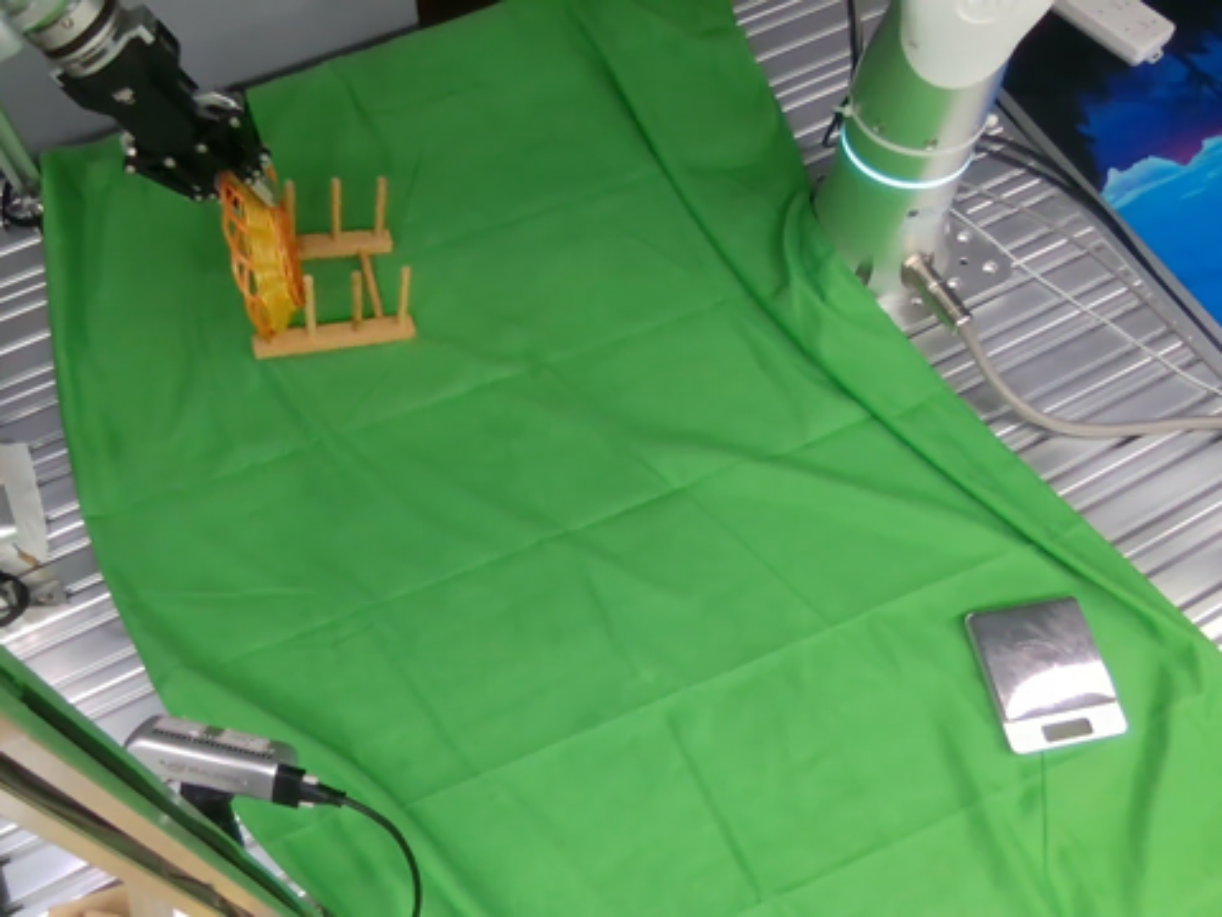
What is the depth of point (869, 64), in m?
1.013
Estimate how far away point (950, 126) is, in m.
1.013
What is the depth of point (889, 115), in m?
1.019
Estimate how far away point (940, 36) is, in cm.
92.3
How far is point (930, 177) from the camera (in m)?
1.070
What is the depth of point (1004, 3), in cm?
89.1
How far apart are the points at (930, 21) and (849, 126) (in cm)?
17.4
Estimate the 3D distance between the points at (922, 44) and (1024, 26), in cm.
7.7
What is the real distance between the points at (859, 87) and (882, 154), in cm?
6.2
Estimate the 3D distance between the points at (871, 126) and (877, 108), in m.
0.021
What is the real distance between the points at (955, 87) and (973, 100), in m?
0.029
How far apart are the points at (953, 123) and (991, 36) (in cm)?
10.0
